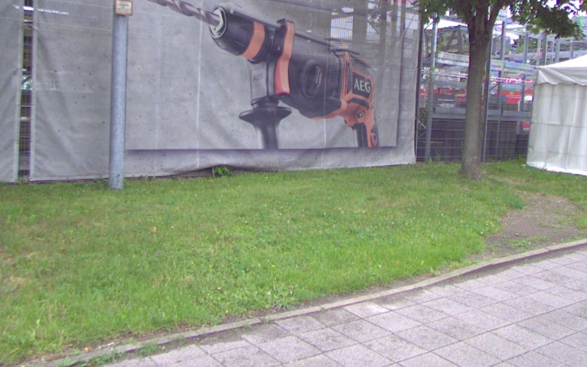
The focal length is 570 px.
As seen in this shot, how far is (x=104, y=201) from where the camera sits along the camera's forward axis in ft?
22.1

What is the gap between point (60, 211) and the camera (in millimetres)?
6058

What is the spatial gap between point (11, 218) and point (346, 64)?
6.98 metres

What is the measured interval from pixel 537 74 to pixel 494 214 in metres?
7.24

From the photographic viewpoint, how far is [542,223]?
728 centimetres

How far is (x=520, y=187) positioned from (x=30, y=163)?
801cm

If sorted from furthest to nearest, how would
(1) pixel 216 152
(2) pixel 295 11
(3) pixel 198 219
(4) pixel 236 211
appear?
1. (2) pixel 295 11
2. (1) pixel 216 152
3. (4) pixel 236 211
4. (3) pixel 198 219

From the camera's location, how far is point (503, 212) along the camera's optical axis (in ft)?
24.6

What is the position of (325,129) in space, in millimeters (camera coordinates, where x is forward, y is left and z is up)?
(10743, -596, 990)

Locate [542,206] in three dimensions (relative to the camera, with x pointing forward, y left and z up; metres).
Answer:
(8.55, -3.67, -0.31)

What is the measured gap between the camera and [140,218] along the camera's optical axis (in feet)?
19.8

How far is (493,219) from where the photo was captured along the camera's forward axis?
6.92 meters

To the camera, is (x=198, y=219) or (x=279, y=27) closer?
(x=198, y=219)

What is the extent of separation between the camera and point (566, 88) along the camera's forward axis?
1266 centimetres

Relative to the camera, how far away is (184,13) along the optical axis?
8.75 metres

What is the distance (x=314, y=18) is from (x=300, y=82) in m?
1.16

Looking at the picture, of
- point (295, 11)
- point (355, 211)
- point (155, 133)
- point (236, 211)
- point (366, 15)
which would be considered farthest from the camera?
point (366, 15)

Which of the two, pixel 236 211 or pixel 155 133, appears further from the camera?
pixel 155 133

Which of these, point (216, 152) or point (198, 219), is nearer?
point (198, 219)

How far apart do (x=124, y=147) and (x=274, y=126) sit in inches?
109

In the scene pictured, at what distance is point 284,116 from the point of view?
33.2 feet

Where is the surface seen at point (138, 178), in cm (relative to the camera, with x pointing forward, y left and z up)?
(861, 238, 8)

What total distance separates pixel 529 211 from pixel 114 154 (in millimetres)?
5795
